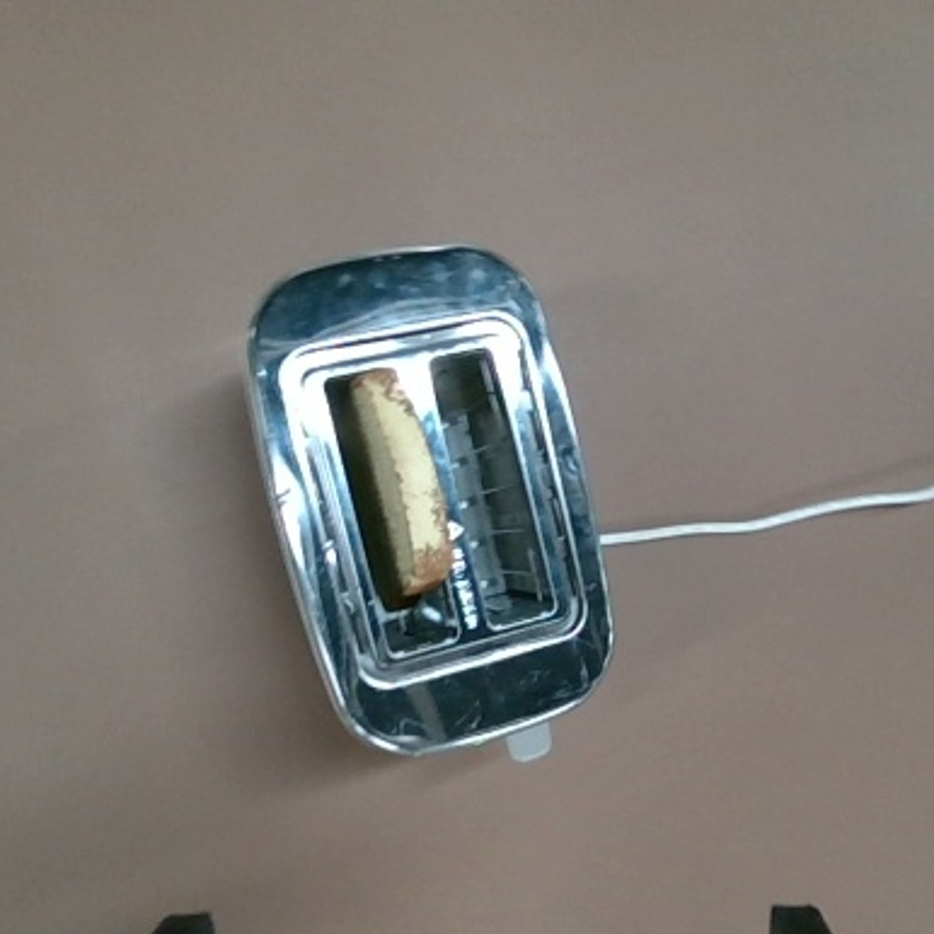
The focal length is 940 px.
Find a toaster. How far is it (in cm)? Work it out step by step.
Location: (410, 398)
Edge pixels: (373, 257), (486, 740)
Apparent size = sqrt((486 - 373)^2 + (740 - 257)^2) = 496 px
Actual size ≈ 24.4 cm
Depth = focal length * actual size / apparent size = 940 * 24.4 / 496 = 46.2 cm
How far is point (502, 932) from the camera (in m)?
0.666
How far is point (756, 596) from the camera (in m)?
0.712
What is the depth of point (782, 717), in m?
0.722
